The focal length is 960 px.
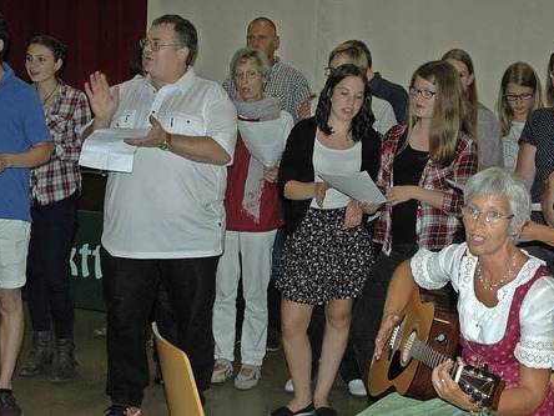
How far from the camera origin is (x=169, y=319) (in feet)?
15.6

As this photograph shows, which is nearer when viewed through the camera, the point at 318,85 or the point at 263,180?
the point at 263,180

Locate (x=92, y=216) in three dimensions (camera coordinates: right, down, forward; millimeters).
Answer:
(-1179, 56, 6182)

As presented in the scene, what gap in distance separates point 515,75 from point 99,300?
3026mm

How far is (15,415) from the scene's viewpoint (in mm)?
4230

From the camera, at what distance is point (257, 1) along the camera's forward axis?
25.2 feet

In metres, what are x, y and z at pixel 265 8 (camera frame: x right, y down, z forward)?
(-0.09, -1.59, 7.63)

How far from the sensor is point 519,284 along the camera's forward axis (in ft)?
8.47

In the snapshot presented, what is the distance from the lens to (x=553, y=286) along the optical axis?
8.33ft

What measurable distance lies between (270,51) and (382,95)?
1.25m

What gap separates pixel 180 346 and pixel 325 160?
102 cm

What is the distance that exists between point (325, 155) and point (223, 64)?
384 centimetres

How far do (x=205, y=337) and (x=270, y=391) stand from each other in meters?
0.80

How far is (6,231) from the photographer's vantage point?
13.5 ft

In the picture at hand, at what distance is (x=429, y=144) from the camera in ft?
12.9

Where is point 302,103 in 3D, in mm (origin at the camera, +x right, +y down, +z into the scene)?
(149, -608, 5549)

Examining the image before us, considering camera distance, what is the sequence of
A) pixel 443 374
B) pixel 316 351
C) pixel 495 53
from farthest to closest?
pixel 495 53 → pixel 316 351 → pixel 443 374

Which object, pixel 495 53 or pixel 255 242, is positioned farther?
pixel 495 53

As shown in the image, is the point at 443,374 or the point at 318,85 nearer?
the point at 443,374

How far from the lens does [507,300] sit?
260cm

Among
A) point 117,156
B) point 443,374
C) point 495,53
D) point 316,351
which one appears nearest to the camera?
point 443,374

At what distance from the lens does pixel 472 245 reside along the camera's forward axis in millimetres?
2663

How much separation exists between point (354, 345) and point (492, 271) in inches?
57.2
